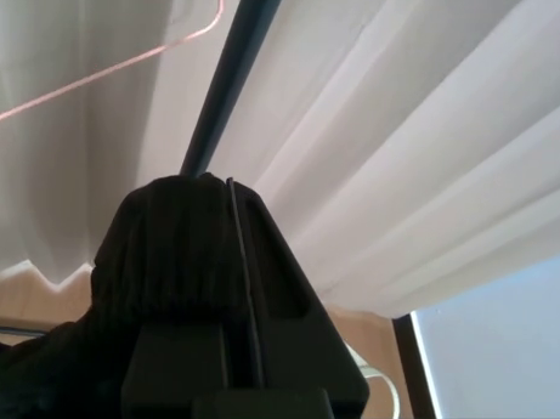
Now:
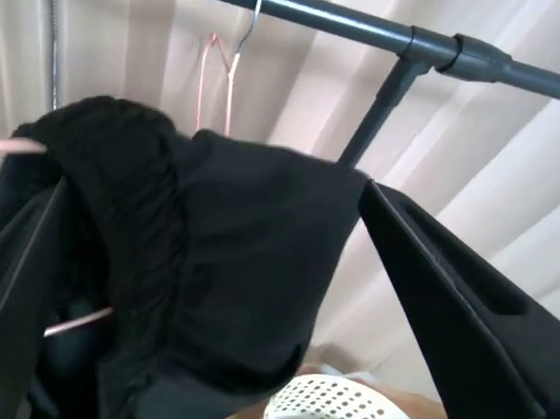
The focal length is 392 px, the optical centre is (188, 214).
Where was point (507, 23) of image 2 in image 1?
out of view
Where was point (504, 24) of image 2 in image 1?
out of view
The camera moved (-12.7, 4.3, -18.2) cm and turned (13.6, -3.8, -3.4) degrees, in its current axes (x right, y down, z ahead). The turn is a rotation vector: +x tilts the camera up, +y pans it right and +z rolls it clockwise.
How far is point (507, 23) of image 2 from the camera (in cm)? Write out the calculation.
Same point in image 1: out of view, so can't triangulate
Estimated depth ~ 51.0 cm
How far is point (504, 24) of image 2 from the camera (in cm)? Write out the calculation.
Same point in image 1: out of view, so can't triangulate
Estimated depth ~ 51.1 cm
